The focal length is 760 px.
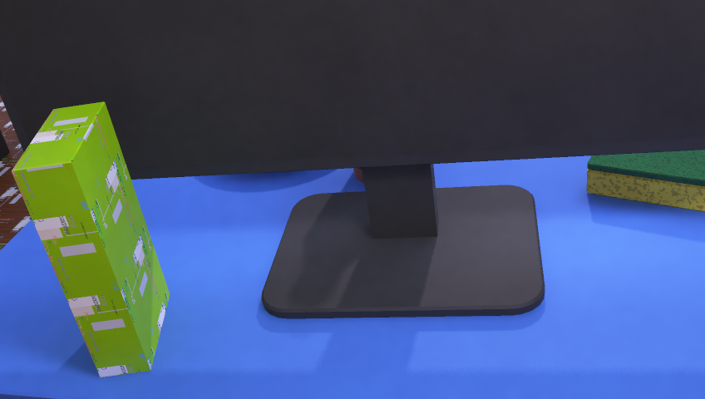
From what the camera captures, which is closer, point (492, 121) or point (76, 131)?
point (76, 131)

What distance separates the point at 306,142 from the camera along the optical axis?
1.951 feet

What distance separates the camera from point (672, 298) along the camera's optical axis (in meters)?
0.55

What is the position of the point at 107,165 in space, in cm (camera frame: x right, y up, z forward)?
(-17.0, 2.3, 53.2)

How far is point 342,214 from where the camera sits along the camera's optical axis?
0.69 metres

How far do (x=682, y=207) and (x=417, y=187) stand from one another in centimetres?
22.5

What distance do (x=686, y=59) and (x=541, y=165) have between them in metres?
0.23

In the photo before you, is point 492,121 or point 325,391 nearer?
point 325,391

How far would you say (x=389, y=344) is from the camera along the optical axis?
0.55 meters

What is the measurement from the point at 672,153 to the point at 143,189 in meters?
0.52

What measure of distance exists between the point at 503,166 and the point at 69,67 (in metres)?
0.40

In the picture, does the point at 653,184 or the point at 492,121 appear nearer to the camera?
the point at 492,121

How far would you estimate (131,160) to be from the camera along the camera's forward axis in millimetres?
626

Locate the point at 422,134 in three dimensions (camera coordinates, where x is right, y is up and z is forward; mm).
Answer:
(53, 49, 577)

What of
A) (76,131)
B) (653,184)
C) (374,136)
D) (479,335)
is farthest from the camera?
(653,184)

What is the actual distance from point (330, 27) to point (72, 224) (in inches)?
8.68

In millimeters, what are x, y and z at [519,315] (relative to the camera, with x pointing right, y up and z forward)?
(122, -85, 559)

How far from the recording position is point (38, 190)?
1.569ft

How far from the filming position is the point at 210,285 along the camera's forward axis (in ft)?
2.10

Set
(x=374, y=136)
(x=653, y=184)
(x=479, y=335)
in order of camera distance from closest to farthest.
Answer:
1. (x=479, y=335)
2. (x=374, y=136)
3. (x=653, y=184)

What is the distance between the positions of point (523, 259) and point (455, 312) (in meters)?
0.08

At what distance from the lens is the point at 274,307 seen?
59.0 cm

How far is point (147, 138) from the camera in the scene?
2.009 feet
